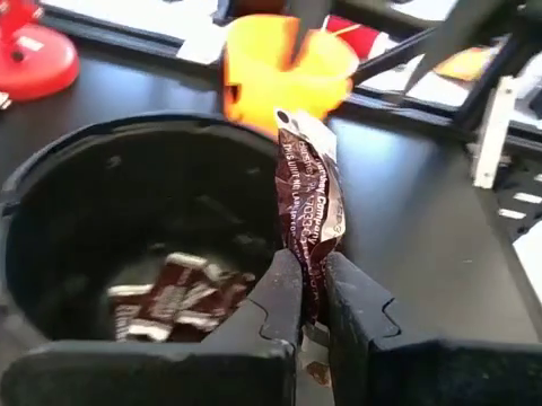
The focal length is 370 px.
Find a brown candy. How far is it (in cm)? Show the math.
Location: (309, 209)
Edges: (282, 217), (343, 210)
Size in pixels = √((343 − 282)² + (217 − 210)²) = 61 px
Physical size ≈ 1.8 cm
Distance = focal length × physical size / size in pixels = 370 × 1.8 / 61 = 10.9 cm
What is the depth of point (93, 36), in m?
0.52
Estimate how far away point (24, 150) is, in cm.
37.2
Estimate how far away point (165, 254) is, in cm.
30.4
